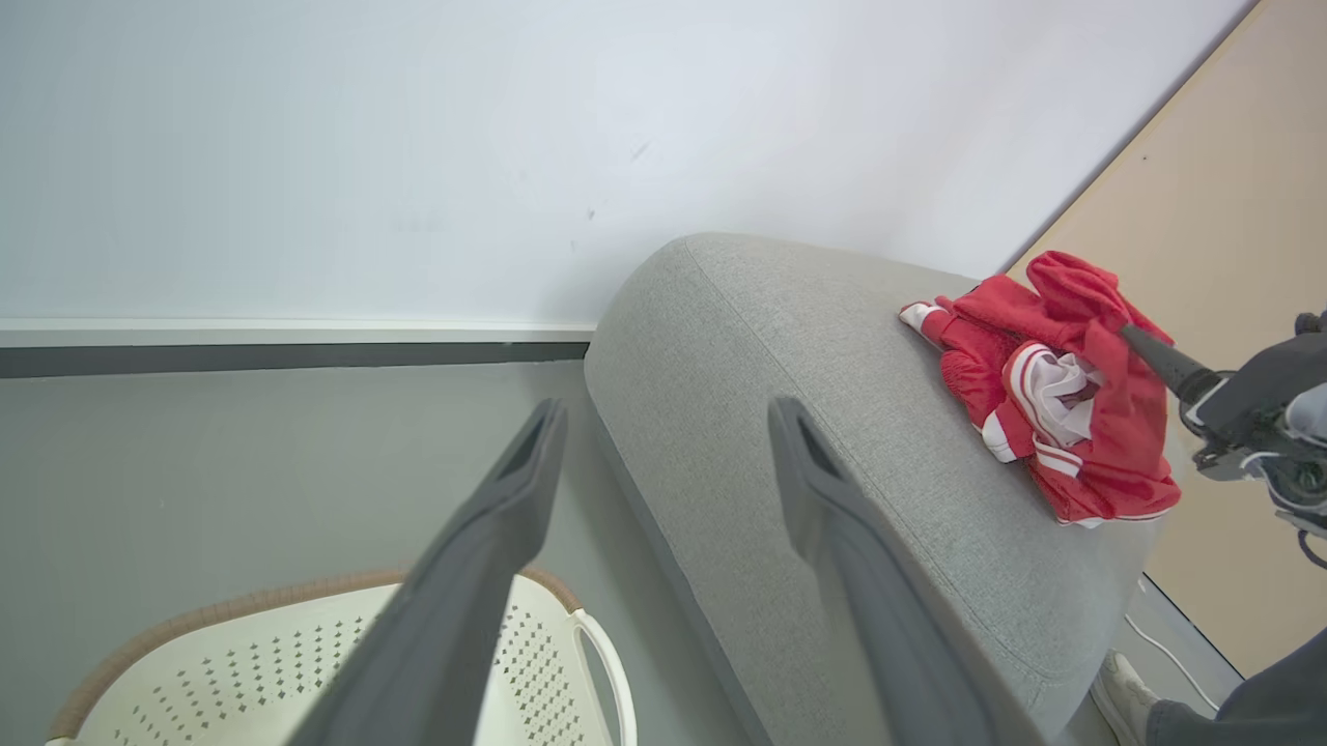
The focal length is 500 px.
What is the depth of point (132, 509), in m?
0.418
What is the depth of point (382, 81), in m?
0.425
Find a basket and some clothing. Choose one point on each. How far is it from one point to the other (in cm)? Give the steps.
Basket: at (219, 677), depth ~ 32.0 cm
Clothing: at (1062, 395), depth ~ 39.8 cm
Difference across the image ~ 65.3 cm
Depth difference = 39.8 - 32.0 = 7.8 cm
Straight-line distance = sqrt(difference across the image**2 + depth difference**2) = sqrt(65.3**2 + 7.8**2) = 65.8 cm
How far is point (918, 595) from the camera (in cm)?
6.8
